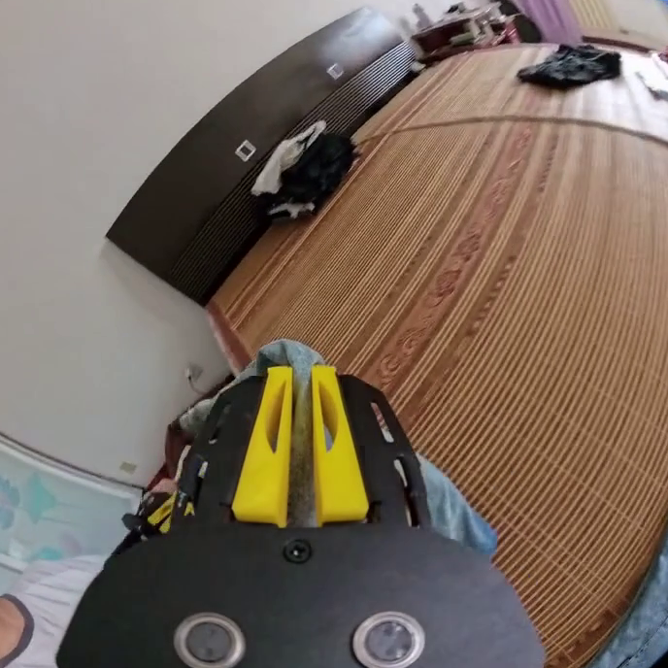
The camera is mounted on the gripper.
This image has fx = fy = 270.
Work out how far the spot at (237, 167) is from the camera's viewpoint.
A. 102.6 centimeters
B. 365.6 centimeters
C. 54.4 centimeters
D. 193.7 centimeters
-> D
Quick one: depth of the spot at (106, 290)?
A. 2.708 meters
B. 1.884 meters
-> B
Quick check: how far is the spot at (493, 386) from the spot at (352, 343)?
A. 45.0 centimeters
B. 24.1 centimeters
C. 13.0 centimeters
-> A
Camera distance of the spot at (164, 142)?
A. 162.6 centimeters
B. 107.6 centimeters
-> A
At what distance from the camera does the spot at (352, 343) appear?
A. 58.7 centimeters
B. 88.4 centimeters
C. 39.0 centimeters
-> B
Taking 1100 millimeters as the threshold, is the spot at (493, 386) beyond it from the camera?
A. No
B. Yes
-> A
